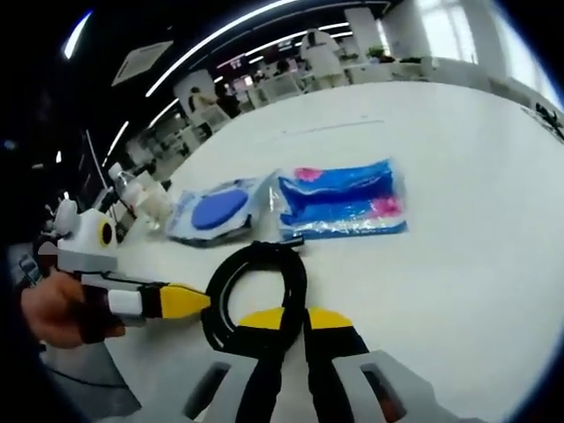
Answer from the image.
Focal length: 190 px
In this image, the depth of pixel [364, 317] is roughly 11.5 cm.
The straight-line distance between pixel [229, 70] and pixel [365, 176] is 382.7 cm.
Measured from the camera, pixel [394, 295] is 11.6 cm away.
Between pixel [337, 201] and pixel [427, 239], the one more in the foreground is pixel [427, 239].
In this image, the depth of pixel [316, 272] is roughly 15.6 cm.
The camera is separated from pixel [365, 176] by 17.2 cm.
